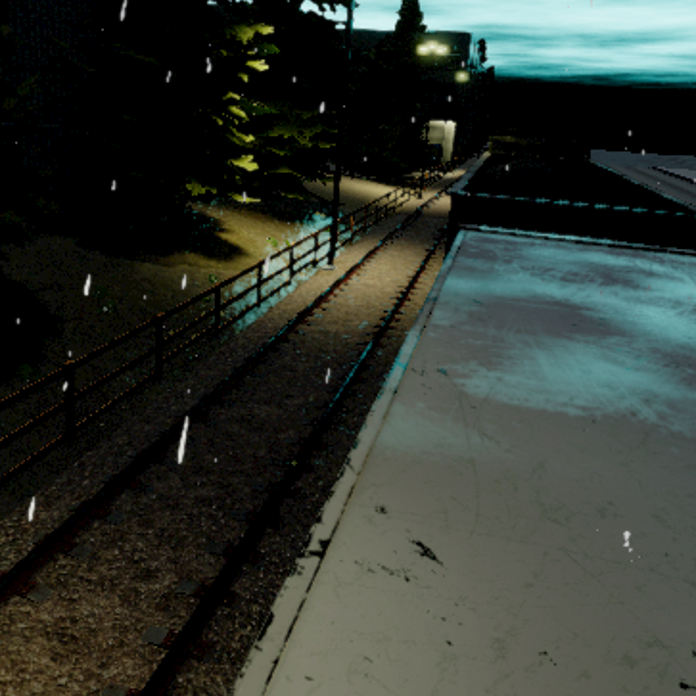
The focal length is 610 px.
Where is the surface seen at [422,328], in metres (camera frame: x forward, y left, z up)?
(3.41, -0.40, 0.12)

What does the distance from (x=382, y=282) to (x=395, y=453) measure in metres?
18.0

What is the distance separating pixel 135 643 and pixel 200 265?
41.8ft

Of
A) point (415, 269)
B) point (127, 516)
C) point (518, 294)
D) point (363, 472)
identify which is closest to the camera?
point (363, 472)

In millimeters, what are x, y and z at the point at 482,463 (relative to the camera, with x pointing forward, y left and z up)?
(2187, -443, -374)

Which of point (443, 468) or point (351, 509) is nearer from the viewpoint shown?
point (351, 509)

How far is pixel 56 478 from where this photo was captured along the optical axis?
29.0ft

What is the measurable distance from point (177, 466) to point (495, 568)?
320 inches

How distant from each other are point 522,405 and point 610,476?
1.67 ft

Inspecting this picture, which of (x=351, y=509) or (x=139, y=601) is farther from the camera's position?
(x=139, y=601)

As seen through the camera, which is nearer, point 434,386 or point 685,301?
point 434,386

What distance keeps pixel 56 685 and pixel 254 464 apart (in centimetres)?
406

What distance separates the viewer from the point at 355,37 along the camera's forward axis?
70.4 metres

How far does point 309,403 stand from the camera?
1154 cm

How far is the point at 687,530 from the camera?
1.96m

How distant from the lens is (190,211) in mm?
23502

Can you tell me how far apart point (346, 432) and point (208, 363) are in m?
3.91

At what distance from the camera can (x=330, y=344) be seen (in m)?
14.5

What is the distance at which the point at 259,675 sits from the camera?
1322 millimetres

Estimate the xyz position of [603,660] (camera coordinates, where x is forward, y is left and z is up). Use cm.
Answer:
(148, -54, -66)

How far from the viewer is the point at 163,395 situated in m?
11.5

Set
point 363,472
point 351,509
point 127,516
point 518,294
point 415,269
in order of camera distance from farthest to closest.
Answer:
point 415,269
point 127,516
point 518,294
point 363,472
point 351,509

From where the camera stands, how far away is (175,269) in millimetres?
16864
